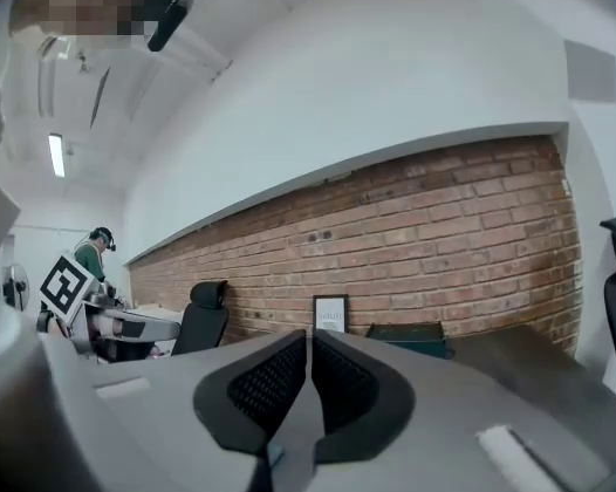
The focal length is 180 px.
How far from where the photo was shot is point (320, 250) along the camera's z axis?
0.74 metres

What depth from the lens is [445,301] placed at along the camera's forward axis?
1.653ft

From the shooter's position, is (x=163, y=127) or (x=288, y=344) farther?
(x=163, y=127)

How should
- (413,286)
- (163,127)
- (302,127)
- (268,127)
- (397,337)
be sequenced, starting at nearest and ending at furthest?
(397,337) → (413,286) → (302,127) → (268,127) → (163,127)

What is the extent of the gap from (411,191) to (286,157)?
50.7 cm

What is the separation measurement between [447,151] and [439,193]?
0.570 ft

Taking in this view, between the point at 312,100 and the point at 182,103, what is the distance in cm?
205.1

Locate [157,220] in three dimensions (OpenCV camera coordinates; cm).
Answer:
(-149.4, -24.4, 143.8)

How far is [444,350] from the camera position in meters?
0.37

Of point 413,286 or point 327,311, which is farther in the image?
point 327,311

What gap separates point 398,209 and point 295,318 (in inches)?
25.39

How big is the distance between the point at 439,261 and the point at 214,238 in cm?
124.6

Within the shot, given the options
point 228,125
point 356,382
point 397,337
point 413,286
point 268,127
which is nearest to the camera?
point 356,382

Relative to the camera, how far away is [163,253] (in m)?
1.64

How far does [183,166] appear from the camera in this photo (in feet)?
3.86

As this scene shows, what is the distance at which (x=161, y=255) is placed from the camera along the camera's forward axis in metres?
1.69

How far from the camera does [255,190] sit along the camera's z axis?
0.75 meters

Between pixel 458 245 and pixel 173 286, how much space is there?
6.950ft

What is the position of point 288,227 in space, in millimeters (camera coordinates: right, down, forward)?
(-92, -86, 825)

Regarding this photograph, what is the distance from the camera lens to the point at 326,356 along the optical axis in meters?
0.09

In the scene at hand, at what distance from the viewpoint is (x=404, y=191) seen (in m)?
0.58

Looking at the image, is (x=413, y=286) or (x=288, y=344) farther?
(x=413, y=286)

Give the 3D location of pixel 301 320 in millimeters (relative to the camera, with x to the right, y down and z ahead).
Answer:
(-31, 343, 776)
